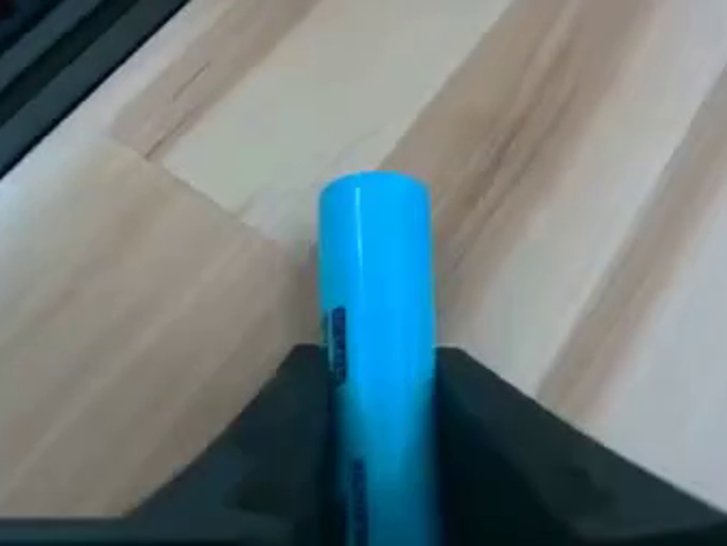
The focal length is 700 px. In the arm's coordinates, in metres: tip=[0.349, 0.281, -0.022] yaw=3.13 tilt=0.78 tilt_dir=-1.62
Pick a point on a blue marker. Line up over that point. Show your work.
Blue marker: pixel (374, 326)
Spot straight below the gripper: (385, 371)
Gap right in the image ≈ -0.004 m
Gap up in the image ≈ 0.002 m
Image right, in the arm's axes = (cos(yaw), sin(yaw)) = (cos(3.13), sin(3.13)) = (-1.000, 0.012)
Image up, in the arm's axes = (-sin(yaw), cos(yaw)) = (-0.012, -1.000)
Move = gap right × image right + gap up × image up = -0.004 × (-1.000, 0.012) + 0.002 × (-0.012, -1.000) = (0.004, -0.002) m
New position = tip + move = (0.349, 0.281) + (0.004, -0.002) = (0.353, 0.279) m
Distance to move = √(0.004² + (-0.002)²) = 0.004 m
Lined up before moving (within 0.02 m)? 0.004 < 0.02, so yes
